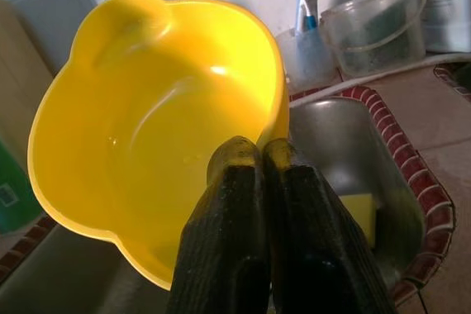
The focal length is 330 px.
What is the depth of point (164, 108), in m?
0.191
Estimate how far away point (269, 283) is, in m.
0.059
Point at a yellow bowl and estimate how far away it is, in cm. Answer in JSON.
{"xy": [164, 78], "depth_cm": 19.0}
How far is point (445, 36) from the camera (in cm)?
39.8
